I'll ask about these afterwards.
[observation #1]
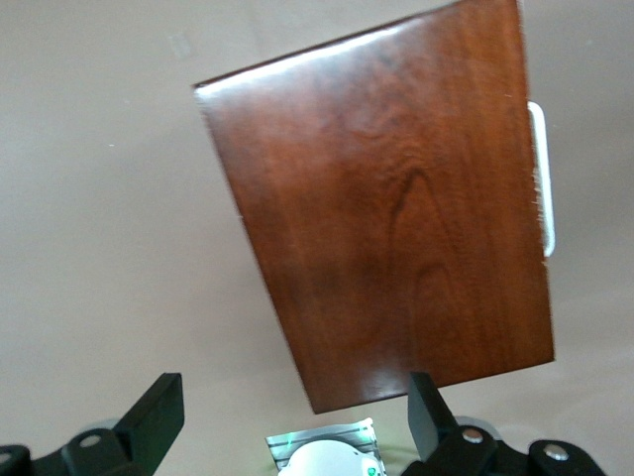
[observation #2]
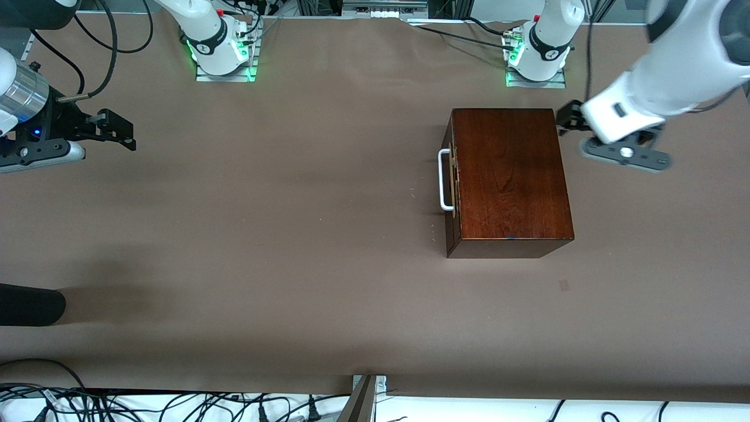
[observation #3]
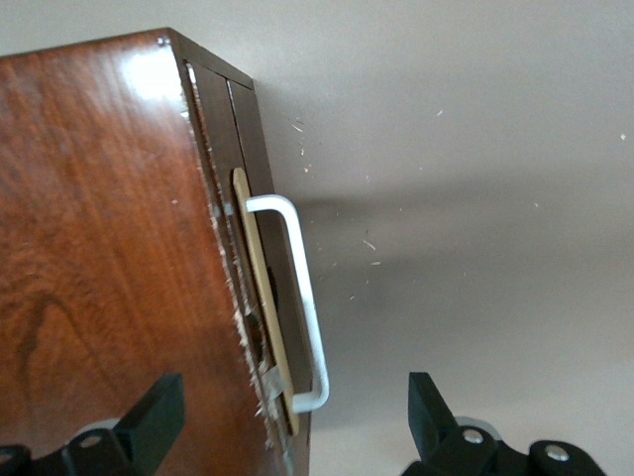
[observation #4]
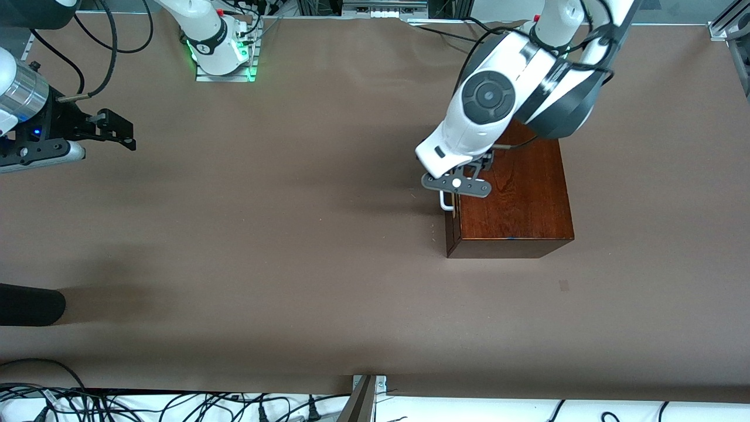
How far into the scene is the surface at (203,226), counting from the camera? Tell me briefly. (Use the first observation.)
About 55.9 cm from the camera.

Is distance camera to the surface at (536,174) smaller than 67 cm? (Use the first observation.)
yes

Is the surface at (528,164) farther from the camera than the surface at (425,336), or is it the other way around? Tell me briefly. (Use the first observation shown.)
The surface at (425,336) is the farther one.

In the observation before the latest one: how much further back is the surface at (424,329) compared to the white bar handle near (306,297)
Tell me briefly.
18.1 cm, approximately.

